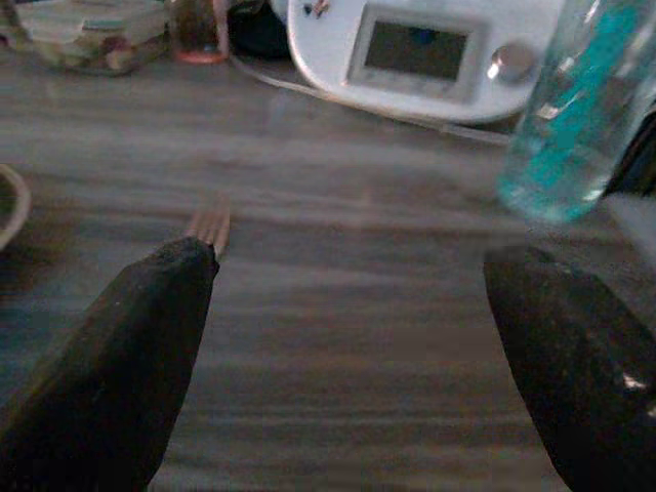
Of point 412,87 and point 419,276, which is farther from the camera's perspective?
point 412,87

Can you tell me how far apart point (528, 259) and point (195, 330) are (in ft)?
0.230

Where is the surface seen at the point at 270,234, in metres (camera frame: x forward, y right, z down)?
(0.242, -0.034, -0.003)

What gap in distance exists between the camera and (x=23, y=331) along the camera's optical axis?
6.76 inches

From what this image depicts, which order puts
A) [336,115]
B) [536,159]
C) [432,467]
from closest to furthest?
[432,467] → [536,159] → [336,115]

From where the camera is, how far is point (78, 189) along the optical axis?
0.868 ft

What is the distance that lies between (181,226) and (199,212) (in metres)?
0.017

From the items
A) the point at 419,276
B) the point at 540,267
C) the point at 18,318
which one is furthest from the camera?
the point at 419,276

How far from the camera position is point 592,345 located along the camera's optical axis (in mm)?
63

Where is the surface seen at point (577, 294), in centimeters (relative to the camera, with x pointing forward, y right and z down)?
(7.3, 4.4, 1.0)

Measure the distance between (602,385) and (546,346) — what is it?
0.013 metres

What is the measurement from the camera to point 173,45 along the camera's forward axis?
0.527 metres

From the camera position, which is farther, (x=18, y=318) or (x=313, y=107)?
(x=313, y=107)

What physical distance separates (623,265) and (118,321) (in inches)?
10.83

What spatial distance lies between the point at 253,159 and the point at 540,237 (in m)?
0.209

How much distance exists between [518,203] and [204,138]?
24.7cm

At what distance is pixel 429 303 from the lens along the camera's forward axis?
205 mm

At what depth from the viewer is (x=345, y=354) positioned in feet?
0.578

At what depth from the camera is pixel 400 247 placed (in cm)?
24.2

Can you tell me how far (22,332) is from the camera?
0.562 ft

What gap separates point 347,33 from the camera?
39.7 centimetres

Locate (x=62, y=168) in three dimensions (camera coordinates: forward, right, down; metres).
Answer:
(0.284, -0.183, -0.049)

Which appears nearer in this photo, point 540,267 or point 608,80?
point 540,267
